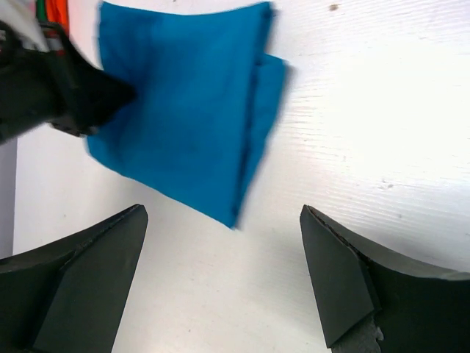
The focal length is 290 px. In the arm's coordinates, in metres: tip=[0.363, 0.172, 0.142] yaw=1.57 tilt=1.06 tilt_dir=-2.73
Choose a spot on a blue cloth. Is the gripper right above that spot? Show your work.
Blue cloth: pixel (189, 136)
Where the gripper would land: (313, 204)
Error right in the image ≈ -0.127 m
Error up in the image ≈ 0.070 m
Image right, in the arm's axes = (cos(yaw), sin(yaw)) = (cos(1.57), sin(1.57)) = (0.001, 1.000)
Image up, in the arm's axes = (-sin(yaw), cos(yaw)) = (-1.000, 0.001)
Move = error right × image right + error up × image up = -0.127 × (0.001, 1.000) + 0.070 × (-1.000, 0.001) = (-0.070, -0.127) m
Target = tip + move = (0.363, 0.172) + (-0.070, -0.127) = (0.293, 0.045) m
Length of the move = √((-0.070)² + (-0.127)²) = 0.145 m
Lined up (within 0.02 m)? 0.145 ≥ 0.02, so no
